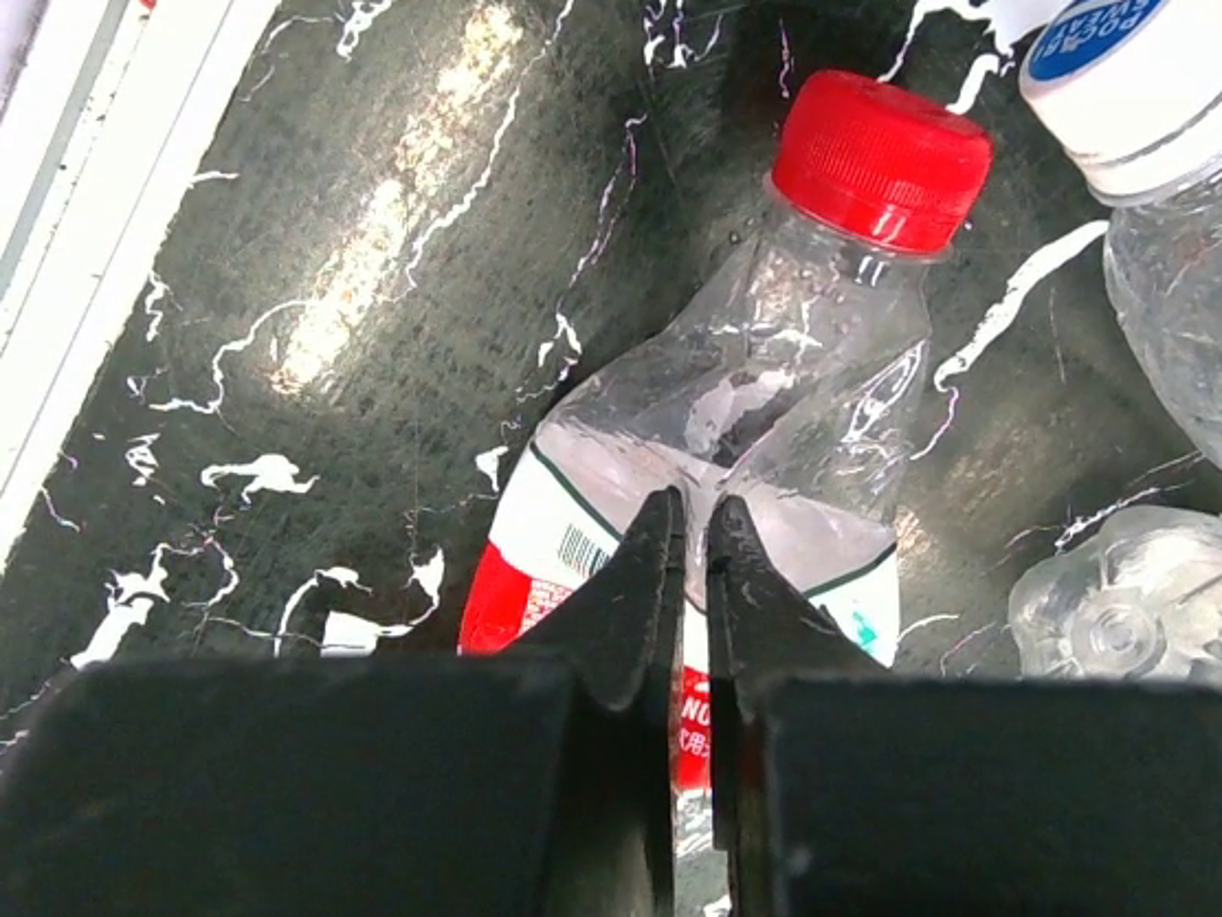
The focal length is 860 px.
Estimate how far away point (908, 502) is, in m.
0.202
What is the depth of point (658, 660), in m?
0.078
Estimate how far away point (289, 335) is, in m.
0.171
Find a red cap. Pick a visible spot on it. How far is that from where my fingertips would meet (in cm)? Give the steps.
Where the fingertips would meet: at (695, 513), depth ≈ 14.9 cm
Red cap: at (882, 163), depth ≈ 12.1 cm
Forward = object depth - fingertip depth = 12.1 - 14.9 = -2.8 cm
Right of the fingertips ≈ 2.7 cm
Down from the fingertips ≈ -5.3 cm
Straight-line distance = √(forward² + right² + down²) = √((-2.8)² + 2.7² + (-5.3)²) = 6.6 cm
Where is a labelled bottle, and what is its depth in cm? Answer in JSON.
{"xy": [774, 399], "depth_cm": 14.4}
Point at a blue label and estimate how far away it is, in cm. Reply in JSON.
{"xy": [1106, 14], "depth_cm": 12.5}
